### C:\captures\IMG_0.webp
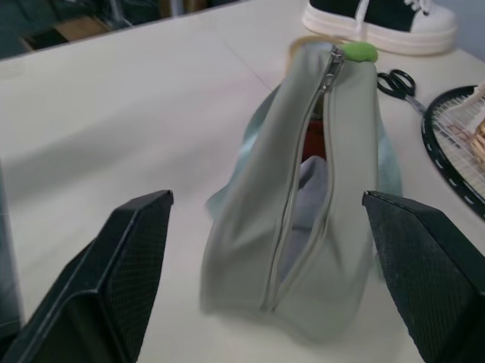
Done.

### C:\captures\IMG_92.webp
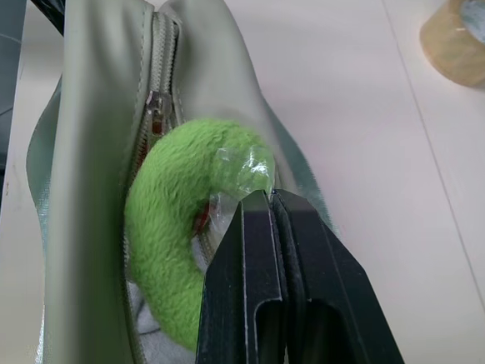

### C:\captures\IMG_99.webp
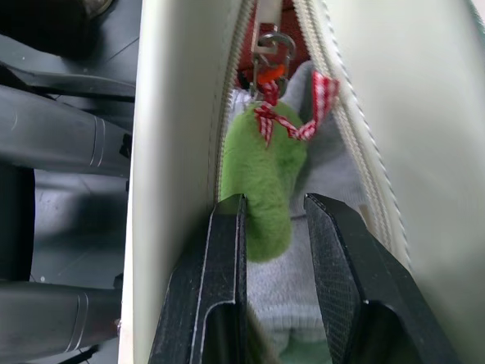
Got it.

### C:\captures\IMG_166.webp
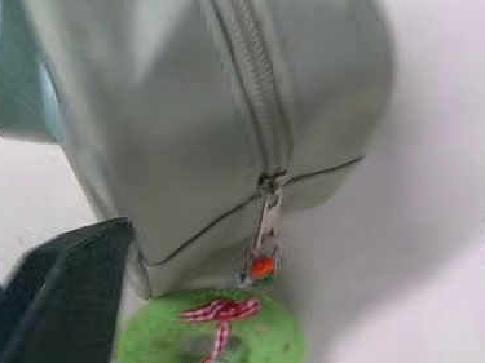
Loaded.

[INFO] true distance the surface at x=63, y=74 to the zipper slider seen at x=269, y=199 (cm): 7.5
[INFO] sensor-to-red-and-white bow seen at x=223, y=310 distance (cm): 20.0
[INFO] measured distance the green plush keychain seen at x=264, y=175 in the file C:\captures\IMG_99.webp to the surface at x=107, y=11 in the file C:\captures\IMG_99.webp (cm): 111.4
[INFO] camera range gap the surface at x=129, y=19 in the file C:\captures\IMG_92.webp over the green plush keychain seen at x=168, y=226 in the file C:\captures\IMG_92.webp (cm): 2.0
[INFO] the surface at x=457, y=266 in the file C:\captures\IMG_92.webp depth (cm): 29.3
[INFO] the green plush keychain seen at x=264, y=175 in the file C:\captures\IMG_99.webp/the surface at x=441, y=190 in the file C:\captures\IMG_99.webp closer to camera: surface at x=441, y=190 in the file C:\captures\IMG_99.webp
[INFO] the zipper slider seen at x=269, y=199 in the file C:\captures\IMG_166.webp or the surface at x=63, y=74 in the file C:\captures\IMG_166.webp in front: surface at x=63, y=74 in the file C:\captures\IMG_166.webp
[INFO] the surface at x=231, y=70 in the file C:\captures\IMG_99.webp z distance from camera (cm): 8.6
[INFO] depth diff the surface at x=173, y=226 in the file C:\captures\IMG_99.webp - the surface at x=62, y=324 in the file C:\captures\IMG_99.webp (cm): -32.0
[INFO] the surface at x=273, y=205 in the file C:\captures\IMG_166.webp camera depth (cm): 17.2
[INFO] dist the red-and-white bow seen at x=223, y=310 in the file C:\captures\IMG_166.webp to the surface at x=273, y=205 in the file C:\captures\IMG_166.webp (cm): 5.4
